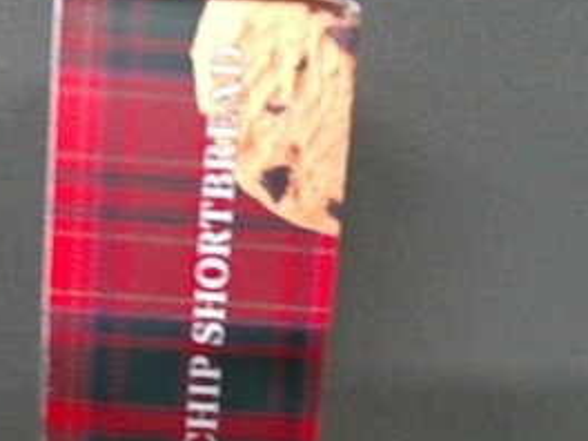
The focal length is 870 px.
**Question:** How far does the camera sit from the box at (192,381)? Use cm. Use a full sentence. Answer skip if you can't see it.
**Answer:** Seen from the camera, the box at (192,381) lies at a depth of 11.4 cm.

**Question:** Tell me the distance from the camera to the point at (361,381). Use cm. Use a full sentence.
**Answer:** The depth of the point at (361,381) is 18.6 cm.

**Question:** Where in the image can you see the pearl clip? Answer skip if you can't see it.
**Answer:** skip

